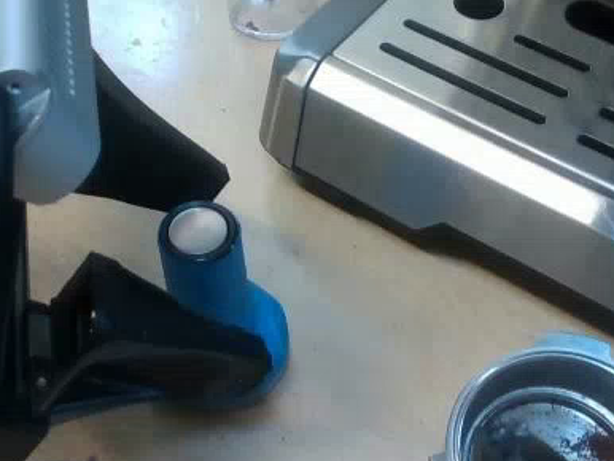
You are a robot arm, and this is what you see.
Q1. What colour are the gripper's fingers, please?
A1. Black

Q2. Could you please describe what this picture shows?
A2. A gripper with black fingers is around a blue object with a round silver top, on a pale surface beside a metal appliance with a slotted top and a round metal basket holding dark residue.

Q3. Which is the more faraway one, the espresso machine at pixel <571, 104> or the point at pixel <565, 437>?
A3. espresso machine

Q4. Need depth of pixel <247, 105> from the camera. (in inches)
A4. 16.6

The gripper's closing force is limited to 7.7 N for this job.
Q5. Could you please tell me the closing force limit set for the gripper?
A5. 7.7 N

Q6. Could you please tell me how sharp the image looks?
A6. Somewhat soft and grainy

